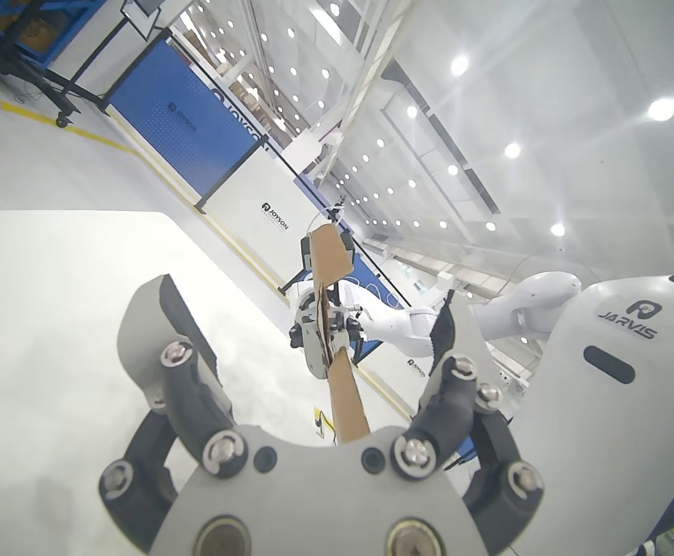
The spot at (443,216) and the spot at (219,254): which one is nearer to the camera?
spot at (219,254)

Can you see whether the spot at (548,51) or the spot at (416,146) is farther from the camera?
spot at (416,146)

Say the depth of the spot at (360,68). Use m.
4.49

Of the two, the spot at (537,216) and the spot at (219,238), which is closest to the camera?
spot at (219,238)

